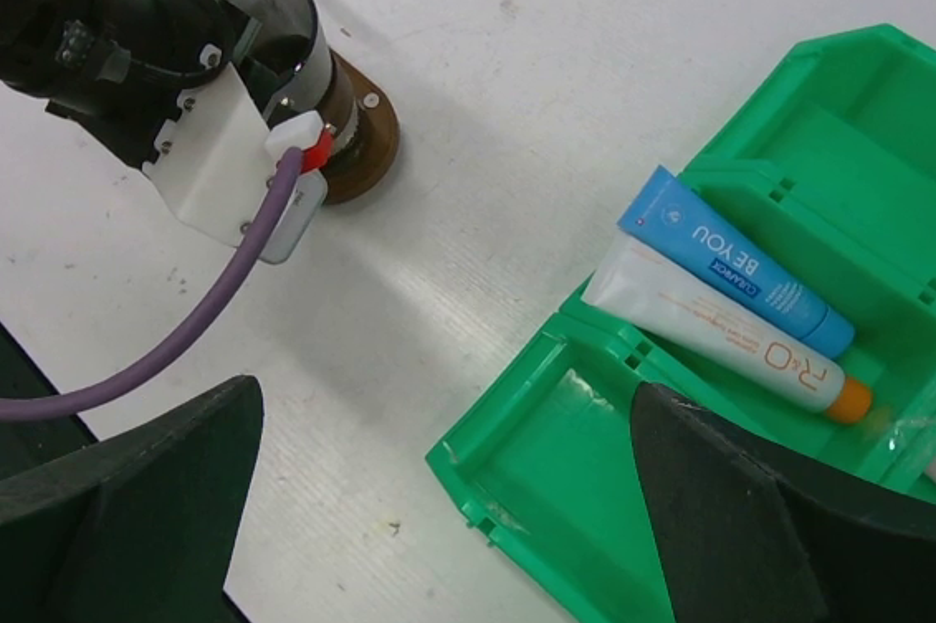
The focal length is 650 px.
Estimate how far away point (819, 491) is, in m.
0.084
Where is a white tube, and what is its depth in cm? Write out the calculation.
Position in the image: (637, 285)
Endpoints: (601, 266), (870, 400)
Size in the image = sqrt((870 - 601)^2 + (400 - 266)^2) = 301 px
Physical size: about 16.7 cm
Depth = focal length * physical size / size in the image = 650 * 16.7 / 301 = 36.1 cm
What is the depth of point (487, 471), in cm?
40.3
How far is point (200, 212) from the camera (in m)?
0.240
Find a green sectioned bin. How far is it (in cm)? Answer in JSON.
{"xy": [850, 167], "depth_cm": 42.4}
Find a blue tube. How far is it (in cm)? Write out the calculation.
Position in the image: (667, 217)
Endpoints: (638, 194), (834, 356)
Size in the image = sqrt((834 - 638)^2 + (356 - 194)^2) = 254 px
Physical size: about 14.6 cm
Depth = focal length * physical size / size in the image = 650 * 14.6 / 254 = 37.4 cm
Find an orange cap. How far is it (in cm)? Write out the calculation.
Position in the image: (850, 404)
Endpoints: (839, 422), (863, 384)
Size in the image = sqrt((863 - 839)^2 + (422 - 384)^2) = 45 px
Physical size: about 2.5 cm
Depth = focal length * physical size / size in the image = 650 * 2.5 / 45 = 36.1 cm
